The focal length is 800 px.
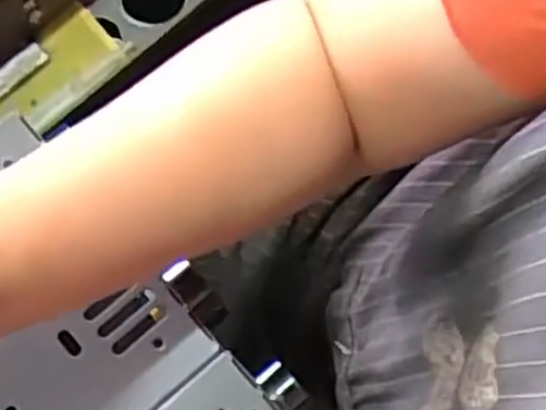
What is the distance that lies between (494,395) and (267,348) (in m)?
0.245

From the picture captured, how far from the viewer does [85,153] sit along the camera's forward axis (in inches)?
11.31

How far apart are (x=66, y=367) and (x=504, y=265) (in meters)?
0.187

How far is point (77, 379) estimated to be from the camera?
1.128 ft

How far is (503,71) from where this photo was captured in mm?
268

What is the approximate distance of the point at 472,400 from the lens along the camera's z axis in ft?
1.057

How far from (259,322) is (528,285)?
266 millimetres

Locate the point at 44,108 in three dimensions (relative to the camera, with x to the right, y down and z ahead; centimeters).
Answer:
(-13.3, -5.6, 46.4)

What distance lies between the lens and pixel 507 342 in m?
0.301

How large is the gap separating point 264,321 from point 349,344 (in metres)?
0.088

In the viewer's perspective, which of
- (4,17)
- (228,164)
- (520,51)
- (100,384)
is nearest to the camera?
(520,51)

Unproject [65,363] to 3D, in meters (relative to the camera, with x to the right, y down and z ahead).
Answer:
(-0.091, 0.070, 0.344)

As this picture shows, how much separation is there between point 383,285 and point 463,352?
72 mm

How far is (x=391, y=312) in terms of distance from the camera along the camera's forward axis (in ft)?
1.370

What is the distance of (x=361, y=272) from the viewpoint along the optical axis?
1.507 feet

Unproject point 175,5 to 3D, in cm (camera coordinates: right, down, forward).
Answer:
(-6.0, -12.2, 50.2)

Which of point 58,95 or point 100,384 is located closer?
point 100,384

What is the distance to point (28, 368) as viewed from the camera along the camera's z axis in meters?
0.344

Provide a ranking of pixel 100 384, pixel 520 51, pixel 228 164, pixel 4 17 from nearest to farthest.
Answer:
pixel 520 51 < pixel 228 164 < pixel 100 384 < pixel 4 17

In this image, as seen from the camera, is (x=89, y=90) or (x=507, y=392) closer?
(x=507, y=392)

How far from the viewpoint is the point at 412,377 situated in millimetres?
398

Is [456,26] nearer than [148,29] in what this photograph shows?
Yes

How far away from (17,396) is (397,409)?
0.195m
